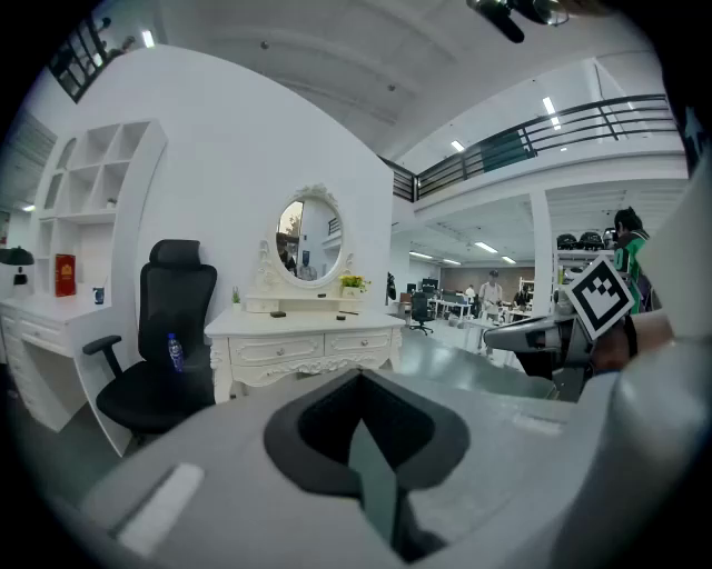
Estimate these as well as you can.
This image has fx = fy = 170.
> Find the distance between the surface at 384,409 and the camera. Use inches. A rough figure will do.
3
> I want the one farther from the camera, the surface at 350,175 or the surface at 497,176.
surface at 497,176
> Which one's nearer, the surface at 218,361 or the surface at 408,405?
surface at 408,405
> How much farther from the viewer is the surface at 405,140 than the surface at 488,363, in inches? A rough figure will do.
43
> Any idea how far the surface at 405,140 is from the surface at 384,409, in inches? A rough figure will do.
194
